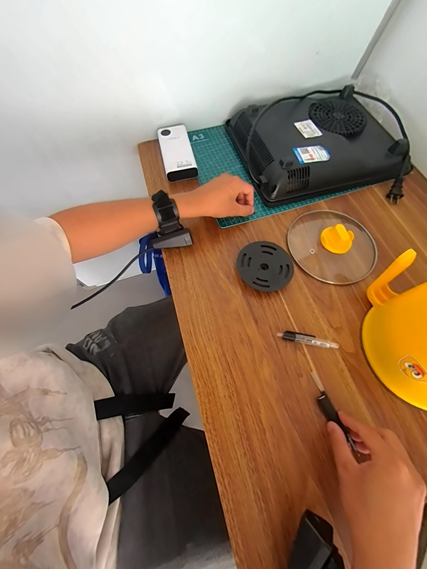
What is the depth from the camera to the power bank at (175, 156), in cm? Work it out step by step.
Edge pixels: (170, 126), (183, 179)
Physical size parallel to the image plane ≈ 12.1 cm
Size in pixels = √((183 − 170)² + (179 − 126)²) = 55 px
Focal length ≈ 230 px
Depth = focal length × physical size / size in pixels = 230 × 12.1 / 55 = 50.6 cm
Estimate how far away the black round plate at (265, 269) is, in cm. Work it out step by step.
Edge pixels: (236, 266), (293, 266)
Physical size parallel to the image plane ≈ 10.0 cm
Size in pixels = 293 − 236 = 57 px
Depth = focal length × physical size / size in pixels = 230 × 10.0 / 57 = 40.4 cm
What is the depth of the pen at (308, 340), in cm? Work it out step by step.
Edge pixels: (277, 333), (339, 347)
Physical size parallel to the image plane ≈ 9.7 cm
Size in pixels = √((339 − 277)² + (347 − 333)²) = 64 px
Depth = focal length × physical size / size in pixels = 230 × 9.7 / 64 = 34.9 cm
